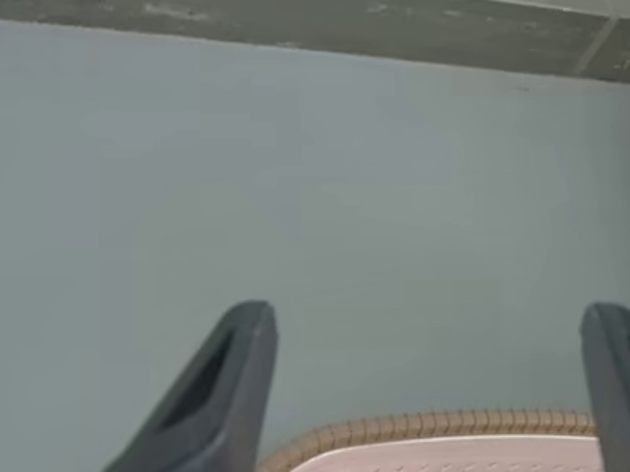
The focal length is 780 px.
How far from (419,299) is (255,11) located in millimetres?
237

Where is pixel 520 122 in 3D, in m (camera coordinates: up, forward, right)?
(0.092, 0.620, 0.166)

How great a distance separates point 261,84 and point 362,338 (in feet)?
0.681

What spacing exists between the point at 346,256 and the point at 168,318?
4.91 inches

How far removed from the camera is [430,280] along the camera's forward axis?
528 mm

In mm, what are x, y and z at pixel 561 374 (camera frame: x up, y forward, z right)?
(-95, 510, 167)

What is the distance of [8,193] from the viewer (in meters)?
0.497

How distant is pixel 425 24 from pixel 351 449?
375mm

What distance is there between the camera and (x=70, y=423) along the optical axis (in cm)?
43.4

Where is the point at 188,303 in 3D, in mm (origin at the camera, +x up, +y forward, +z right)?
(-42, 484, -77)

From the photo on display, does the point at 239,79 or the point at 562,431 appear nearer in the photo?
the point at 562,431

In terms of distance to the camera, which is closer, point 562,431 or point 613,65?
point 562,431

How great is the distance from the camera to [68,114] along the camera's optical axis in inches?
21.00

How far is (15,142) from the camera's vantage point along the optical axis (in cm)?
51.5

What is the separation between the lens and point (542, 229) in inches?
22.45

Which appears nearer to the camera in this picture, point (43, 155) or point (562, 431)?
point (562, 431)

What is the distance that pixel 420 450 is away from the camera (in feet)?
1.127

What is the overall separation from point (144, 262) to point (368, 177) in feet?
0.556

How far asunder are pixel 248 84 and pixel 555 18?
0.795ft

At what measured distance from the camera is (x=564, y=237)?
0.572 metres

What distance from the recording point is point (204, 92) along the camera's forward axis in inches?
22.33
